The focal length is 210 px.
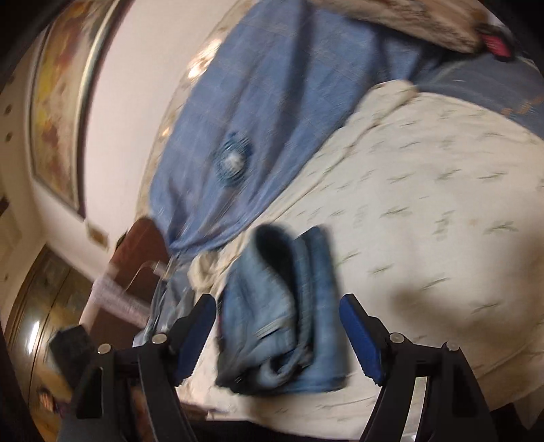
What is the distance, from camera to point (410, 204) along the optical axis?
16.5 centimetres

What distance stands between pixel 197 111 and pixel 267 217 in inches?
15.63

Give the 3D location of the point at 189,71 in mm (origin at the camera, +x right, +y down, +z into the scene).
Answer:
(-383, -744, 645)

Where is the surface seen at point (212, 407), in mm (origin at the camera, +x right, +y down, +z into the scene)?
(-128, 342, 305)

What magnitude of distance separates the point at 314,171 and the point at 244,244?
0.299 metres

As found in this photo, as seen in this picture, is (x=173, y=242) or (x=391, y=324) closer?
(x=391, y=324)

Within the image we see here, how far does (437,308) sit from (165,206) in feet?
2.816

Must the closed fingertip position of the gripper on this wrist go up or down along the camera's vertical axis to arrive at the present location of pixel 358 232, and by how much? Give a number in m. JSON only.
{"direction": "up", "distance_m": 0.044}

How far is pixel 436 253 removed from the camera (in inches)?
4.94

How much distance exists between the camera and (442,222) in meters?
0.129

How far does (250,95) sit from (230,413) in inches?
27.14

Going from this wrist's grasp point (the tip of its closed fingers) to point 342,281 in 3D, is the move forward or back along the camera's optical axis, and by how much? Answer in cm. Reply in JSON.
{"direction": "forward", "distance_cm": 7.4}

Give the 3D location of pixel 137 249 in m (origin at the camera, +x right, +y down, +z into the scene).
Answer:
(-0.802, 0.062, 1.021)

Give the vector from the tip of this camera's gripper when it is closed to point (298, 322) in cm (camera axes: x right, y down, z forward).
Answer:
(2.1, 4.5, 6.0)

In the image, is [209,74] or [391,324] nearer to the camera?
[391,324]

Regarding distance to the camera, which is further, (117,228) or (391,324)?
(117,228)

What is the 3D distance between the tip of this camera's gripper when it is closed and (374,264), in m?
0.103

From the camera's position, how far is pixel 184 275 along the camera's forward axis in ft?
2.499

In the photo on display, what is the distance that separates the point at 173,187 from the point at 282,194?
17.72 inches

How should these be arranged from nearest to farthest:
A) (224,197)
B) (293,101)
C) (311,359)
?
(311,359)
(293,101)
(224,197)

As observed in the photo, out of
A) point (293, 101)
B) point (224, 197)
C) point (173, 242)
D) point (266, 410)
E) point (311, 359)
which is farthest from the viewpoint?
point (173, 242)

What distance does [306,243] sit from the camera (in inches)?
9.49

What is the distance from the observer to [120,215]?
4.042 ft

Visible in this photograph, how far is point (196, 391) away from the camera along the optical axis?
38.6cm

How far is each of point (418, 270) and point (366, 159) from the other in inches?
7.10

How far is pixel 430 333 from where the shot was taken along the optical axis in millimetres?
100

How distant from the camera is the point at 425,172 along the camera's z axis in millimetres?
161
